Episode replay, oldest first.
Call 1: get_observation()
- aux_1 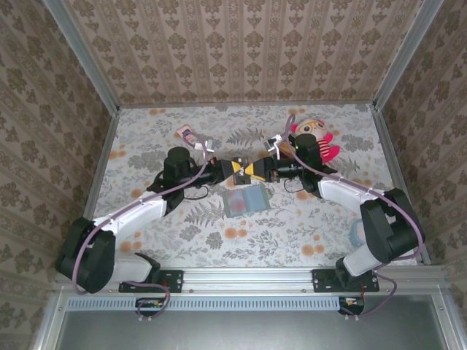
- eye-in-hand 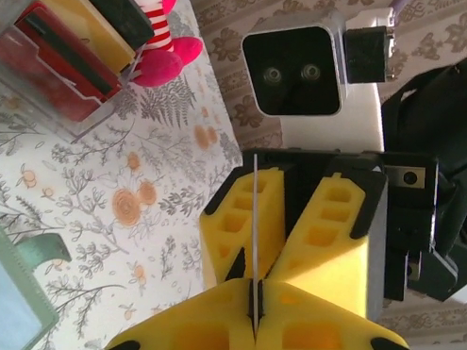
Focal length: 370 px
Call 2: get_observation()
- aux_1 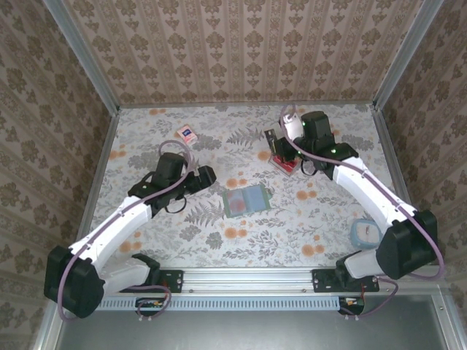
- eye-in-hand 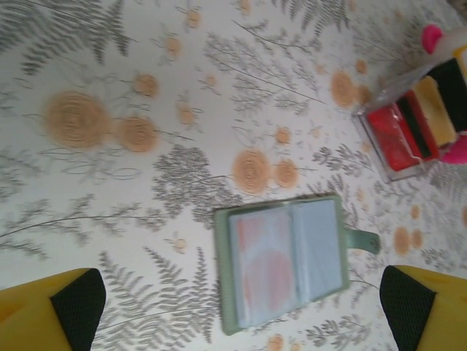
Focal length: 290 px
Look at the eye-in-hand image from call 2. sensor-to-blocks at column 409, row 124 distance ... 33.8 cm.
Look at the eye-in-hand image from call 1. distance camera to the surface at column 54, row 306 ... 28.3 cm.
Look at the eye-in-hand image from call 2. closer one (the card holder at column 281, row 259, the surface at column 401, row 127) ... The card holder at column 281, row 259.
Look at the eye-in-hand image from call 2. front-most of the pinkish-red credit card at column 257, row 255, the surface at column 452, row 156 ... The pinkish-red credit card at column 257, row 255.
